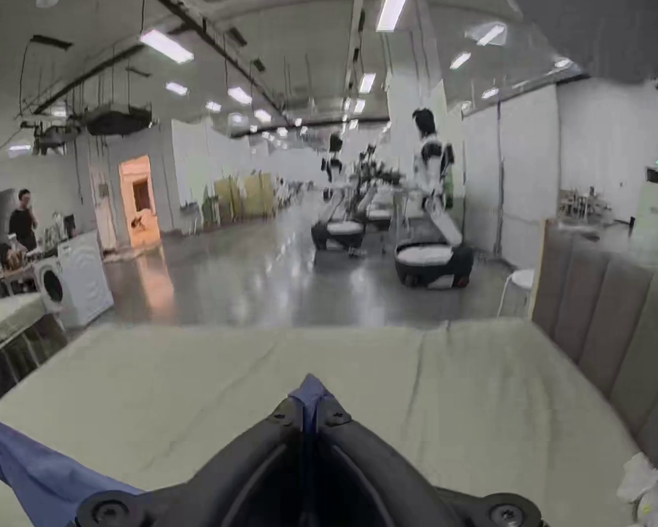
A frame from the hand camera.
* **pixel (450,161) camera distance:** 2.13 m.
* **pixel (166,456) camera depth:** 0.45 m.
* **front-most of pixel (198,146), pixel (340,280):** Pixel (340,280).
* **pixel (282,202) or pixel (416,310) in front:** Pixel (416,310).
* **depth at pixel (507,373):** 0.65 m.
* **straight-line distance pixel (507,373) to pixel (340,280):** 2.20 m.
